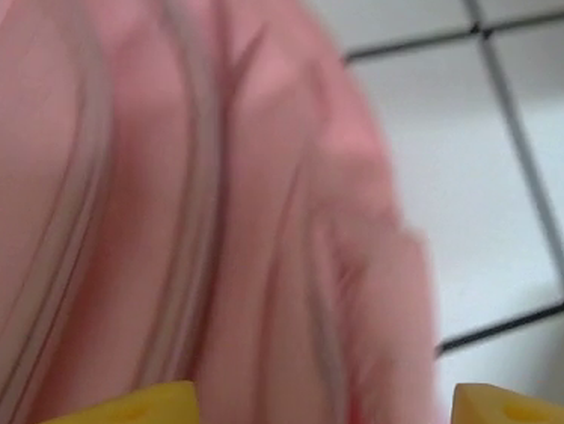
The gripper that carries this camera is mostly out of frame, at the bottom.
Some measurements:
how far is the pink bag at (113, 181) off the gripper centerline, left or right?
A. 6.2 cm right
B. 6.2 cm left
B
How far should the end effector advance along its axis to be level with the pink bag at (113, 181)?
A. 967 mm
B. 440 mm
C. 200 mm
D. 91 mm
D
